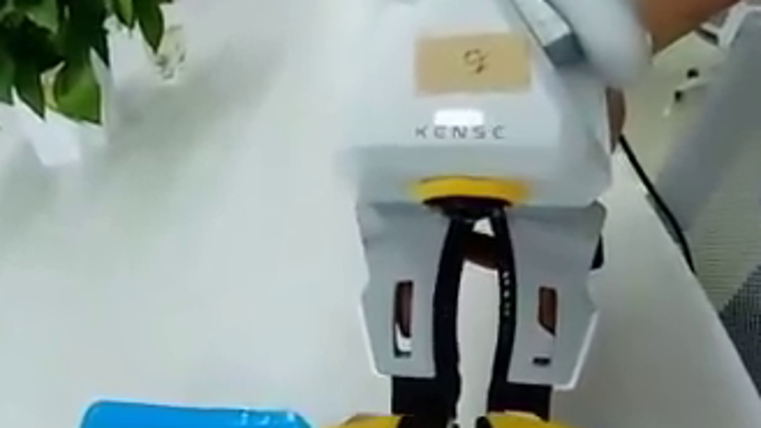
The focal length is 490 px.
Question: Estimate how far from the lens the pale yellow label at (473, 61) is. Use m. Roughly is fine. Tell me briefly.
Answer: I'd estimate 0.10m.

